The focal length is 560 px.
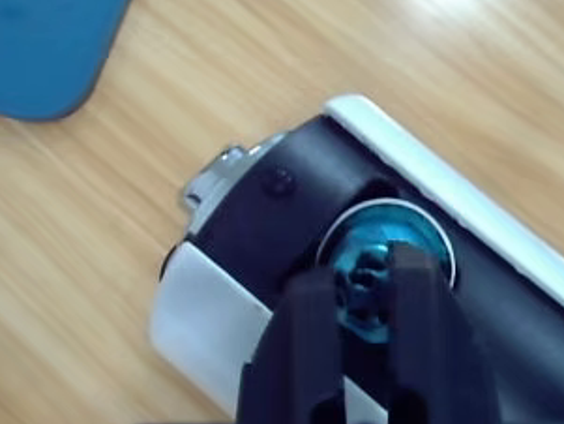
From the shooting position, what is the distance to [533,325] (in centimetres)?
12.8

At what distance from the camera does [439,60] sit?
413 millimetres

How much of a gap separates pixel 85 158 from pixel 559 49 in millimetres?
346

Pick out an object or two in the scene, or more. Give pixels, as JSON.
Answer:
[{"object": "small teal capsule", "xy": [362, 274]}]

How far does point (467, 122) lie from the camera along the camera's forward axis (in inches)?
15.53

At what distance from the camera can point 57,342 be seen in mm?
347

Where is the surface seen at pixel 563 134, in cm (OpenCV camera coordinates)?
(20.2, -5.7, 39.0)

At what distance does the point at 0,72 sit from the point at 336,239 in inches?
13.76

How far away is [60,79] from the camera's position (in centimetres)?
40.9

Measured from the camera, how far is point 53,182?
385 mm

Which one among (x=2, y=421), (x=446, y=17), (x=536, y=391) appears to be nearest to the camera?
(x=536, y=391)

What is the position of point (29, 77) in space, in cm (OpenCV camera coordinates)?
(-16.4, -8.5, 41.0)

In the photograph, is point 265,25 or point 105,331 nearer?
point 105,331

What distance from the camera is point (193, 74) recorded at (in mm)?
412

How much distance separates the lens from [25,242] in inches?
14.60

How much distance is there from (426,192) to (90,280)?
0.889ft

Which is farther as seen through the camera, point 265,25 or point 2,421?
point 265,25

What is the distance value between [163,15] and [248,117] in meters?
0.097
